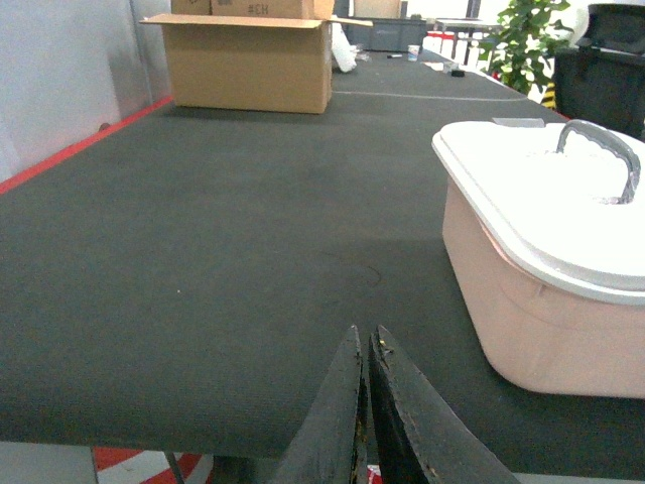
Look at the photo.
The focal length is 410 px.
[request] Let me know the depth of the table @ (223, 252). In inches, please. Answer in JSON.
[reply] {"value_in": 21.6}
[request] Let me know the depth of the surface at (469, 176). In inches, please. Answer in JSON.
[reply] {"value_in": 15.3}
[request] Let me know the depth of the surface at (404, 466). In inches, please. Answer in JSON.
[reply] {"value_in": 2.6}
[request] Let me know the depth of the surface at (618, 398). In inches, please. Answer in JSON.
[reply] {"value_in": 14.4}
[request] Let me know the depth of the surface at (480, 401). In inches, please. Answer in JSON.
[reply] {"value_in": 14.2}
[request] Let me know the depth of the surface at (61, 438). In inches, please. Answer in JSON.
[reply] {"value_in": 14.1}
